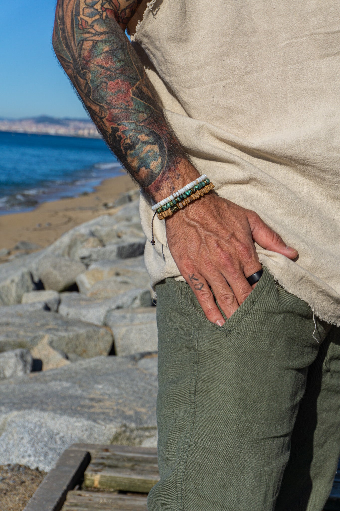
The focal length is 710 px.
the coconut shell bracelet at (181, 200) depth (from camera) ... 78cm
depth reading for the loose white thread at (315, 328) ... 78cm
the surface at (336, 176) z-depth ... 77cm
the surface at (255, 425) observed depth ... 73cm
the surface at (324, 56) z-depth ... 76cm
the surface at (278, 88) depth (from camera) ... 77cm
